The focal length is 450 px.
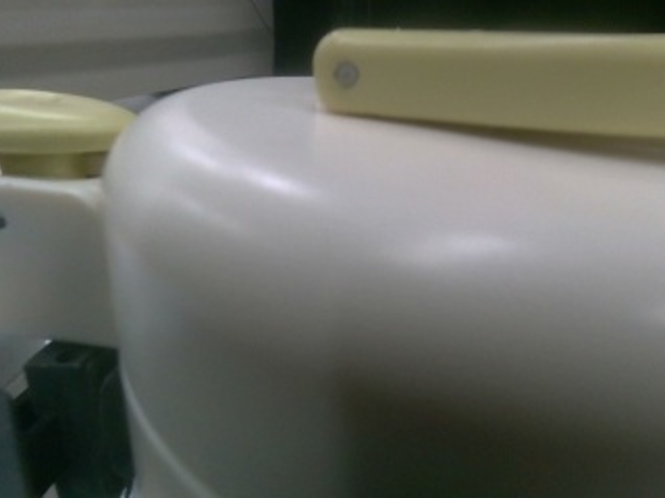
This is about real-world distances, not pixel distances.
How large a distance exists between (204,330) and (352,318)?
0.018 metres

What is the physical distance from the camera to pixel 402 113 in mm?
64

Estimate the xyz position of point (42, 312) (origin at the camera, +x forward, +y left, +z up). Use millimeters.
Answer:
(72, 45, -10)

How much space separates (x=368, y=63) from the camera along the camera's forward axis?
6.3 centimetres

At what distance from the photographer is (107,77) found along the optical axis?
1.259 m

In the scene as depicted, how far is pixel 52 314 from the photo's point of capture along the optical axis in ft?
0.236

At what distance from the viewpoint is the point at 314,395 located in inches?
1.94

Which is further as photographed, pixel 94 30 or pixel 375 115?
pixel 94 30

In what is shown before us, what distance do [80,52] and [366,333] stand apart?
4.703 ft

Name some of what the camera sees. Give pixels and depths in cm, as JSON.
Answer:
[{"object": "cream dome", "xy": [458, 301], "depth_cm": 4.4}, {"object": "yellow-green handle", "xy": [564, 69], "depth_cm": 5.3}]

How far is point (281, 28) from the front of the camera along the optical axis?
1319 millimetres

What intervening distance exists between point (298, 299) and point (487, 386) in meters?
0.021

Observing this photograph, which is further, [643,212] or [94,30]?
[94,30]

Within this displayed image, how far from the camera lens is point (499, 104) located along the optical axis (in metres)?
0.058

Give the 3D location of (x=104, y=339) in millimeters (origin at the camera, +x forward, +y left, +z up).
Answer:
(72, 35, -14)

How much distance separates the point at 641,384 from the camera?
40 millimetres

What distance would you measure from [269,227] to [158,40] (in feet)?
4.687
